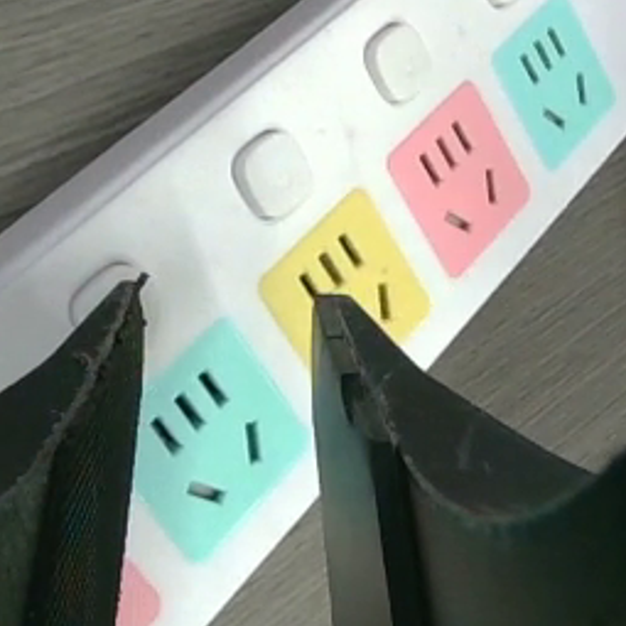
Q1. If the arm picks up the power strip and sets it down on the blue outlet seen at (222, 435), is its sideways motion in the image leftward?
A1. yes

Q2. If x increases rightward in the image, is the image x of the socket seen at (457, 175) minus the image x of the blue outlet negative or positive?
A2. positive

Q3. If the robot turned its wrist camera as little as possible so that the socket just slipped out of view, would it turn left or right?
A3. left

